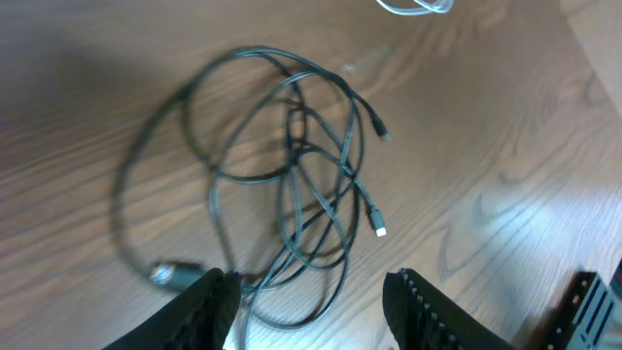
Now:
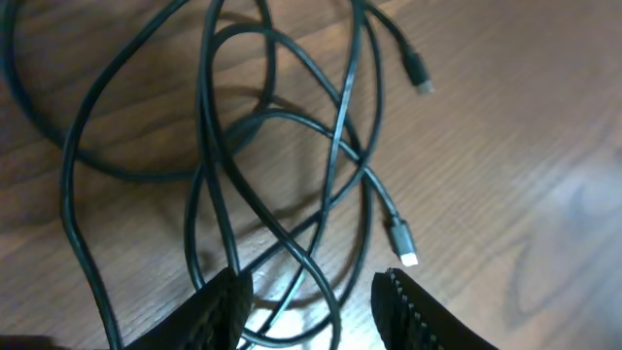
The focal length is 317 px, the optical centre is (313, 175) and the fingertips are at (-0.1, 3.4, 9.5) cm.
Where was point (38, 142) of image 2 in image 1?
[195, 163]
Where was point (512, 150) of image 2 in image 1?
[437, 173]
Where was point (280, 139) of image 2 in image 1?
[311, 164]
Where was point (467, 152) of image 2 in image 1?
[411, 173]
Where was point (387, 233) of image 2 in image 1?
[368, 217]
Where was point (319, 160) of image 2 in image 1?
[331, 176]
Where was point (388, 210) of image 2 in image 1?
[368, 204]
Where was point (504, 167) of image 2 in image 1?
[433, 183]
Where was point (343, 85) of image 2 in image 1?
[343, 136]
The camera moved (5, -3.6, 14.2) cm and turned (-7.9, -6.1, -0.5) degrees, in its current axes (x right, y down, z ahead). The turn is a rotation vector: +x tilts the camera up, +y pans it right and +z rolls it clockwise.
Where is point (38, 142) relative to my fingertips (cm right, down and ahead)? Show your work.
Match in image 1: (195, 163)
Lens distortion: small
With the camera's turn undone = (195, 163) rotated by (7.9, 6.1, 0.5) degrees = (231, 119)
Shift in x = 231 − 38 = 193 px
Pixels from centre = 231 − 313 = -82 px
Depth = (focal length × move right − pixels from centre × move ahead) ÷ shift = (317 × 5 − (-82) × 14.2) ÷ 193 = (1585 − (-1164.4)) ÷ 193 = 2749.4 ÷ 193 = 14.2 cm
Right of the camera ≈ -12.5 cm
Down from the camera ≈ -1.5 cm
From the fingertips = (right, down, depth) − fingertips = (-12.5, -1.5, 14.2) − (-0.1, 3.4, 9.5) = (-12.4, -4.9, 4.7) cm
Is that point where the fingertips would close? no
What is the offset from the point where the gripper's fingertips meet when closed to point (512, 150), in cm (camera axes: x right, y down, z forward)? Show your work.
Match in image 1: (437, 173)
Lens distortion: small, but the shift is too small to rely on once the turn is undone
Estimated depth ≈ 22.8 cm
Right of the camera ≈ 14.5 cm
Down from the camera ≈ -1.8 cm
From the fingertips = (right, down, depth) − fingertips = (14.5, -1.8, 22.8) − (-0.1, 3.4, 9.5) = (14.6, -5.2, 13.3) cm
Is that point where the fingertips would close? no
